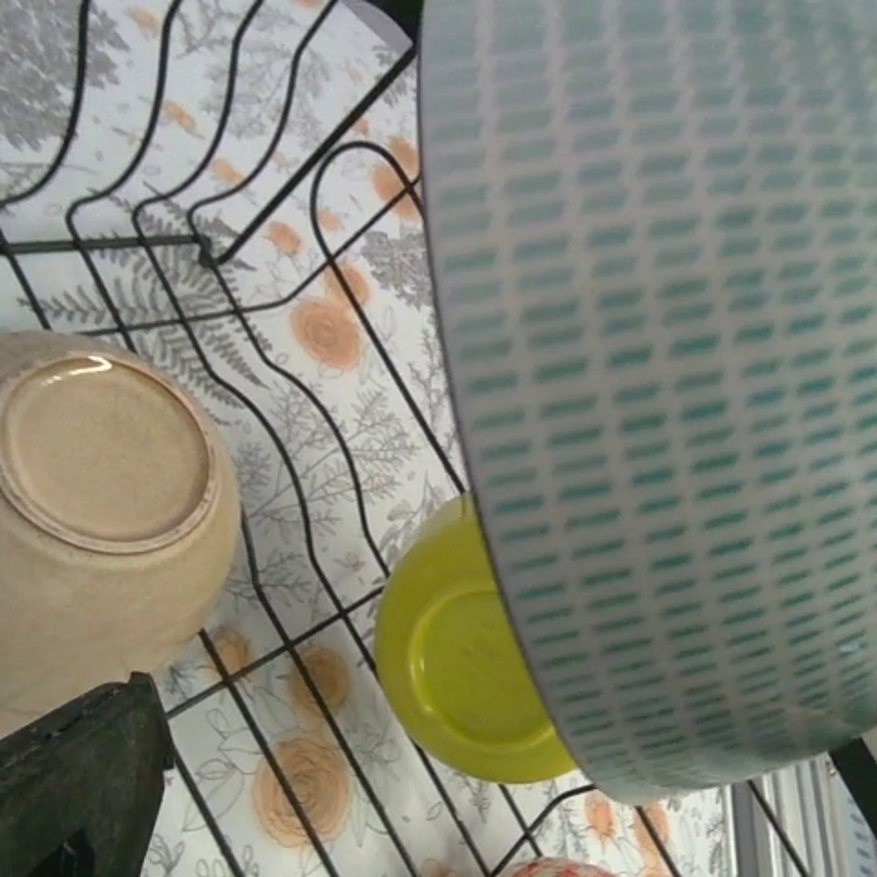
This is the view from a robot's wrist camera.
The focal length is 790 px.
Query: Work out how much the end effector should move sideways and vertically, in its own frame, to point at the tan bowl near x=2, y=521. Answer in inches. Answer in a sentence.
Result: You'd move 4.7 inches left and 0.9 inches down.
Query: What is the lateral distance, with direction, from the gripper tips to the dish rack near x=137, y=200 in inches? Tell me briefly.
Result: Probably 6.9 inches left.
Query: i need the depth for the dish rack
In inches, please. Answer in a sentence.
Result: I'd estimate 14.0 inches.
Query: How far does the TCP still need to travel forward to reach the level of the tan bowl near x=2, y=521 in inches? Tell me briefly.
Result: 3.2 inches along the approach axis.
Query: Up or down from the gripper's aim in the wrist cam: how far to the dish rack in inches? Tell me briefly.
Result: Around 0.7 inches up, I think.
